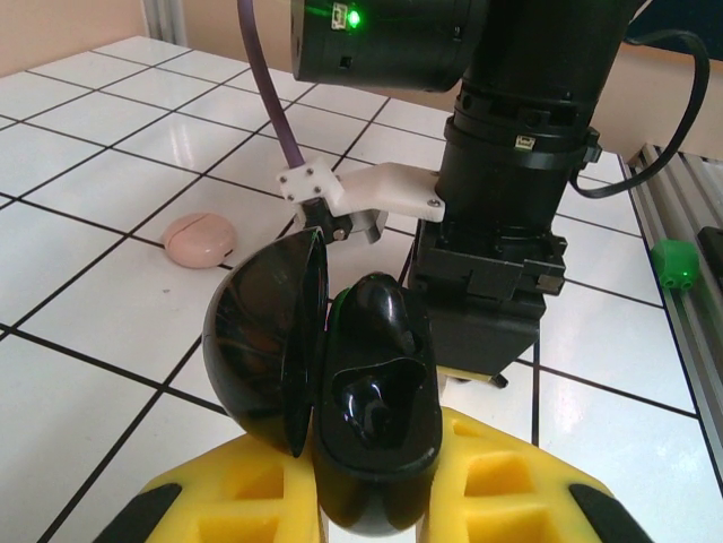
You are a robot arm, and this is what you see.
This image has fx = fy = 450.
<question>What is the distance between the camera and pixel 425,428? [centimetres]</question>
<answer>7 cm</answer>
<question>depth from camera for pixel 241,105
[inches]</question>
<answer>21 in</answer>
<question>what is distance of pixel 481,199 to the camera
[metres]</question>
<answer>0.19 m</answer>
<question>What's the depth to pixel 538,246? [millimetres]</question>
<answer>193 mm</answer>
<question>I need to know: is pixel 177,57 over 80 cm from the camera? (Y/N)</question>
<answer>N</answer>
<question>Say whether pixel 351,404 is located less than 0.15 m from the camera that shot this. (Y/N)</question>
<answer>Y</answer>
